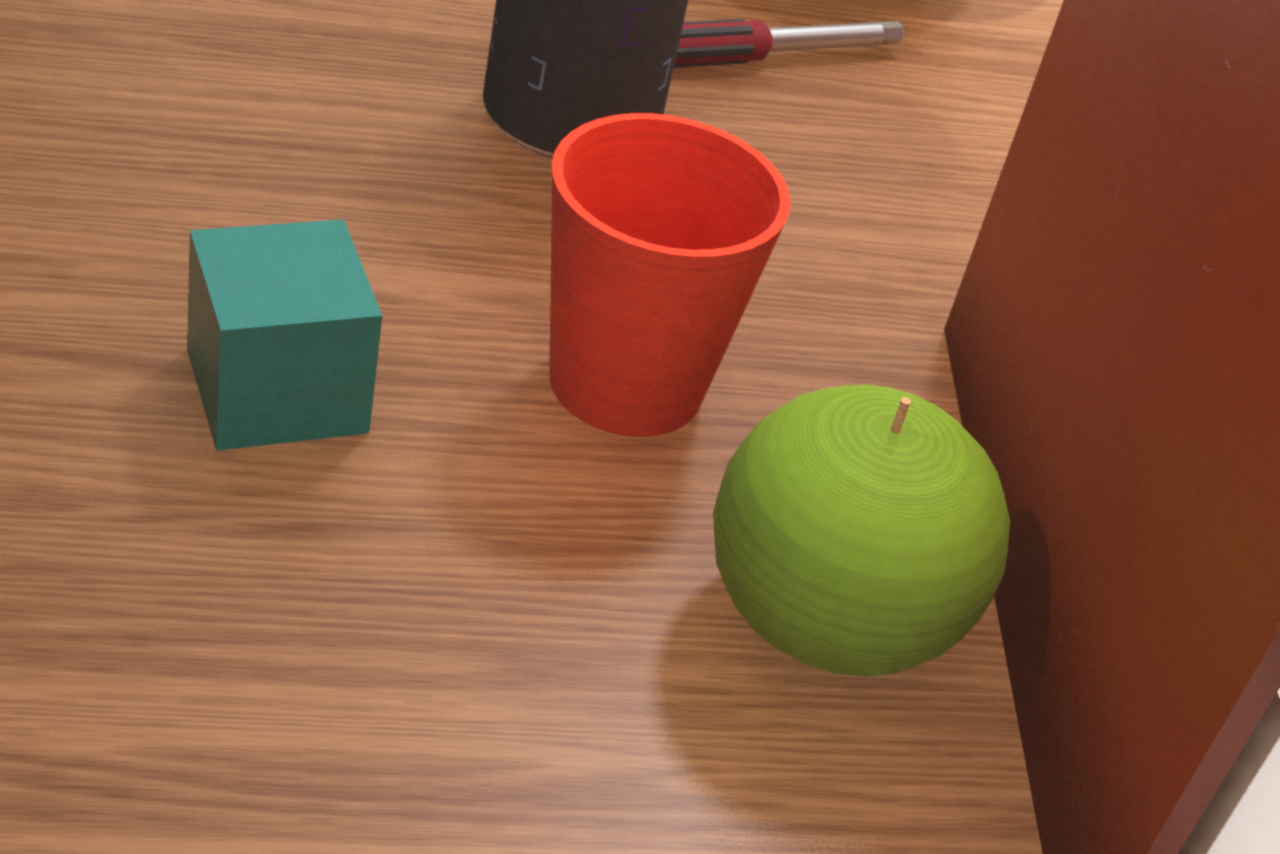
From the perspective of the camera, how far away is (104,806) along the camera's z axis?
1.482ft

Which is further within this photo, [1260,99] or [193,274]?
[193,274]

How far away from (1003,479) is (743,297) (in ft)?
0.31

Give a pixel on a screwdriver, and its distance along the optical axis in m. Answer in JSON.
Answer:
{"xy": [764, 40], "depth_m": 0.746}

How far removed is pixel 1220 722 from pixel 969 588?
9.9cm

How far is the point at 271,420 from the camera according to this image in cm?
54.5

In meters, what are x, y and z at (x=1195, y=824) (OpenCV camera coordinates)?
(0.121, 0.087, 0.419)

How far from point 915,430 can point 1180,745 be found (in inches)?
4.43

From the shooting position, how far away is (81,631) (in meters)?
0.49

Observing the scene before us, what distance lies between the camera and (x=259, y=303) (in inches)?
20.75

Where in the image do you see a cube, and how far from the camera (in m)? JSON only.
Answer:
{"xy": [281, 333], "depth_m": 0.524}

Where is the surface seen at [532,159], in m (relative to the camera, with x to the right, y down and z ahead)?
(-0.038, -0.095, 0.681)

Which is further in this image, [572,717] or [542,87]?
[542,87]

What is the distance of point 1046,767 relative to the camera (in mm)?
496

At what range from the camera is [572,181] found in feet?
1.85

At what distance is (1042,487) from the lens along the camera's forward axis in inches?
20.77

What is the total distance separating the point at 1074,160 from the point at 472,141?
9.21 inches

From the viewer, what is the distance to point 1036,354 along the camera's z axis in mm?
548

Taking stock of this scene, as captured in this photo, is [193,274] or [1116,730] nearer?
[1116,730]
